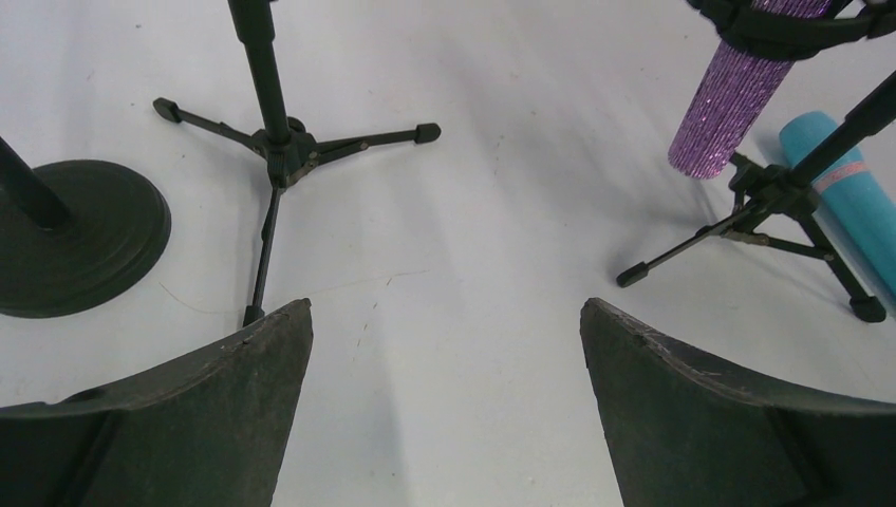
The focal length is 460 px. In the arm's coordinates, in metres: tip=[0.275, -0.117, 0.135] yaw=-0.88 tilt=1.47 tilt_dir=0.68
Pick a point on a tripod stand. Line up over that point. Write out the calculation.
Tripod stand: pixel (294, 153)
Where the gripper would land: (418, 415)
Gap right in the image ≈ -0.091 m
Gap up in the image ≈ 0.154 m
Image right, in the arm's axes = (cos(yaw), sin(yaw)) = (cos(-0.88), sin(-0.88)) = (0.637, -0.771)
Image up, in the arm's axes = (-sin(yaw), cos(yaw)) = (0.771, 0.637)
Move = gap right × image right + gap up × image up = -0.091 × (0.637, -0.771) + 0.154 × (0.771, 0.637) = (0.061, 0.168) m
New position = tip + move = (0.275, -0.117) + (0.061, 0.168) = (0.336, 0.051) m
Distance to move = √(0.061² + 0.168²) = 0.179 m
Already lined up (within 0.02 m)? 0.179 ≥ 0.02, so no
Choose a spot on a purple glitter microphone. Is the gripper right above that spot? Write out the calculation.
Purple glitter microphone: pixel (742, 79)
Where the gripper would land: (418, 415)
Gap right in the image ≈ 0.161 m
Gap up in the image ≈ 0.148 m
Image right, in the arm's axes = (cos(yaw), sin(yaw)) = (cos(-0.88), sin(-0.88)) = (0.637, -0.771)
Image up, in the arm's axes = (-sin(yaw), cos(yaw)) = (0.771, 0.637)
Move = gap right × image right + gap up × image up = 0.161 × (0.637, -0.771) + 0.148 × (0.771, 0.637) = (0.217, -0.030) m
New position = tip + move = (0.275, -0.117) + (0.217, -0.030) = (0.492, -0.147) m
Distance to move = √(0.217² + (-0.030)²) = 0.219 m
Lined up (within 0.02 m)? 0.219 ≥ 0.02, so no
